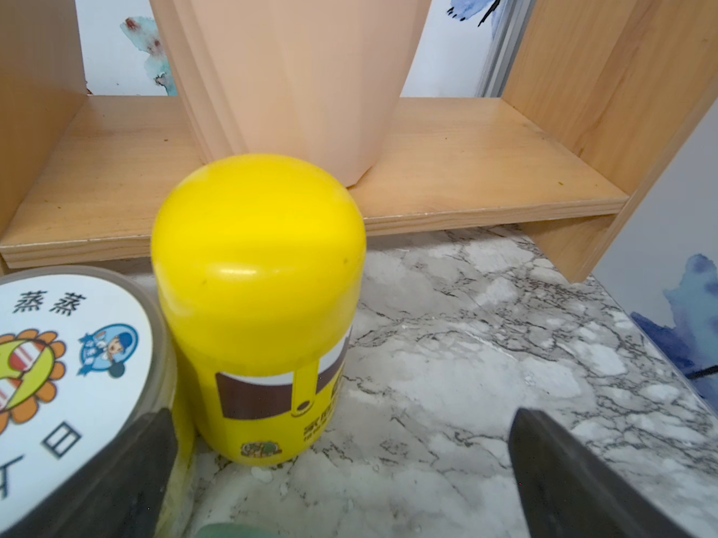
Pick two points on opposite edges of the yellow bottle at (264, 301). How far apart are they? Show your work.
Physical span ≈ 12.3 cm
Edge pixels: (249, 154), (281, 462)
Span in the image = sqrt((281 - 249)^2 + (462 - 154)^2) = 310 px
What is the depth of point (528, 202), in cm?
21.7
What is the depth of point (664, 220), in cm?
29.9
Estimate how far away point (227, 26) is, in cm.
13.1
